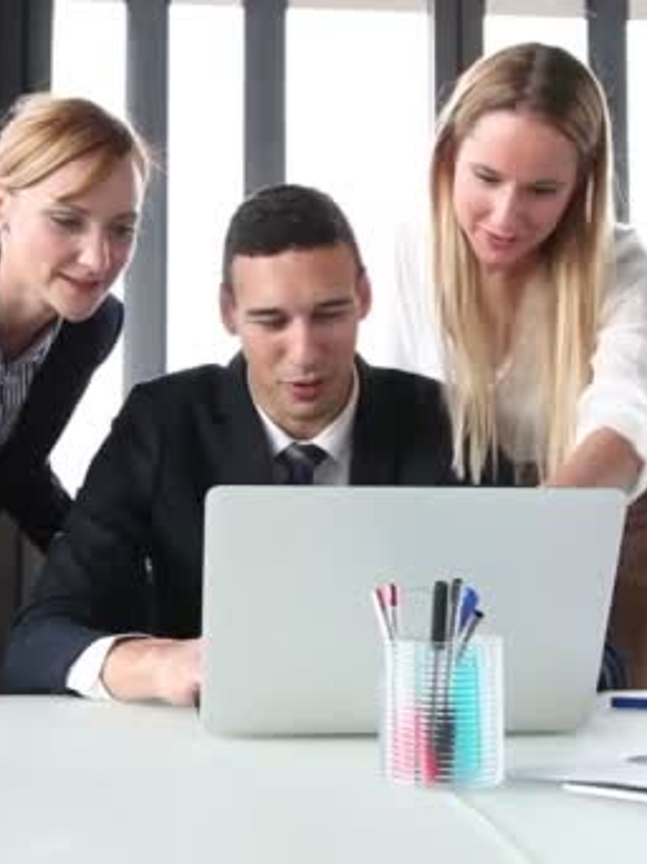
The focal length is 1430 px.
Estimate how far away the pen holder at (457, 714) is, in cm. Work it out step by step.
Opposite edges: (475, 634), (475, 787)
Physical size across the line of sight: about 9.4 cm
Apparent size = 787 - 634 = 153 px
Distance from the camera = focal length * physical size / apparent size = 1430 * 9.4 / 153 = 87.9 cm
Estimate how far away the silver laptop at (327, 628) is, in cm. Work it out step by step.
Opposite edges: (201, 612), (610, 612)
Physical size across the line of sight: about 28.7 cm
Apparent size = 610 - 201 = 409 px
Distance from the camera = focal length * physical size / apparent size = 1430 * 28.7 / 409 = 100.3 cm
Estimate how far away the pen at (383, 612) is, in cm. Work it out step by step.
Opposite edges: (385, 584), (386, 641)
Physical size across the line of sight: about 3.8 cm
Apparent size = sqrt((386 - 385)^2 + (641 - 584)^2) = 57 px
Distance from the camera = focal length * physical size / apparent size = 1430 * 3.8 / 57 = 95.3 cm
